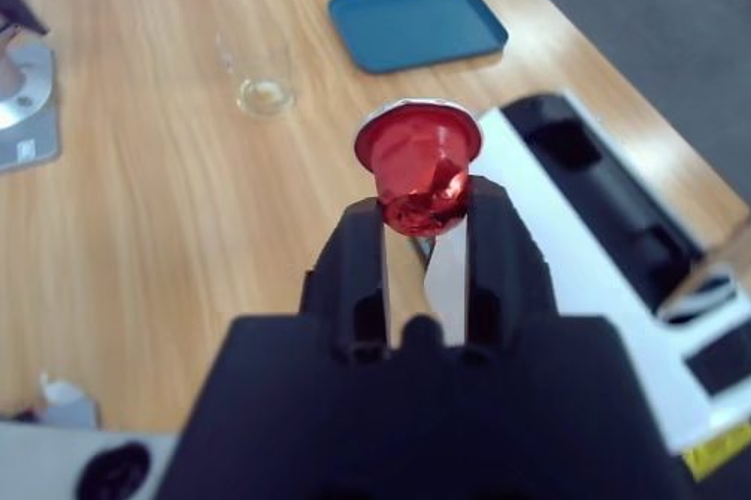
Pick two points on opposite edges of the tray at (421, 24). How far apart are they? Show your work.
Actual size ≈ 24.1 cm
Edges: (341, 36), (495, 15)
Size in the image = √((495 − 341)² + (36 − 15)²) = 155 px
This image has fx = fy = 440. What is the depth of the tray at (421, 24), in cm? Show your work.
Distance = focal length × actual size / size in the image = 440 × 24.1 / 155 = 68.4 cm
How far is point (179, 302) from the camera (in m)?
0.40
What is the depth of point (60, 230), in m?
0.42
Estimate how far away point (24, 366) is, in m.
0.35
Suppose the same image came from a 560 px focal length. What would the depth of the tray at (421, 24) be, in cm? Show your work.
Distance = focal length × actual size / size in the image = 560 × 24.1 / 155 = 87.1 cm
